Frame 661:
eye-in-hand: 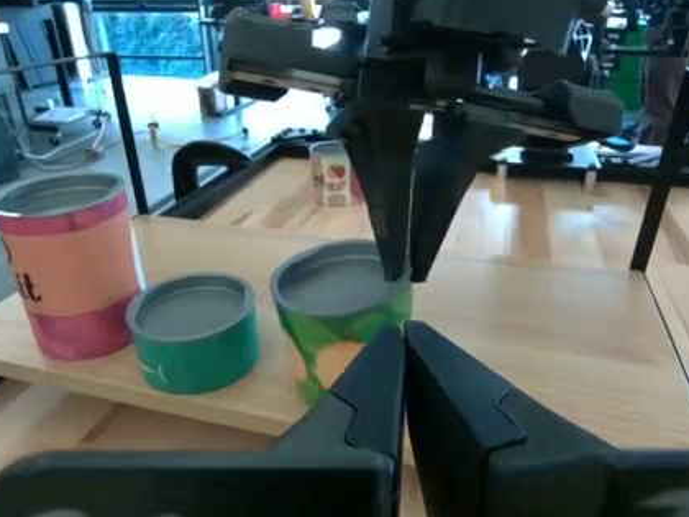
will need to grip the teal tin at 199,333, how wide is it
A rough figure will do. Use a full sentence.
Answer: The physical width of the teal tin at 199,333 comes out to 6 centimetres.
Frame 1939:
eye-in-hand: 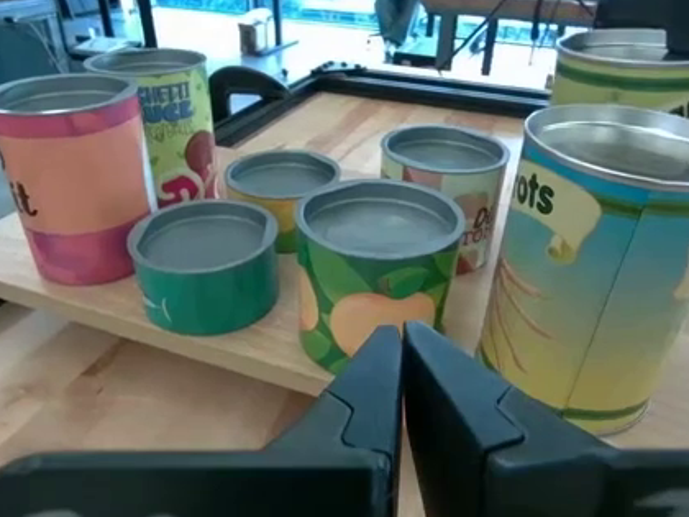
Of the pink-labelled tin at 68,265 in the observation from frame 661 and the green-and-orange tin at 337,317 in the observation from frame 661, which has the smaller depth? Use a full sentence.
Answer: Of the two, the pink-labelled tin at 68,265 in the observation from frame 661 and the green-and-orange tin at 337,317 in the observation from frame 661, the one nearest the camera is the green-and-orange tin.
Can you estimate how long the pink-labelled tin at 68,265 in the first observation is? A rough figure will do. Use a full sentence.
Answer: The true length of the pink-labelled tin at 68,265 in the first observation, not its pixel size, is 10 centimetres.
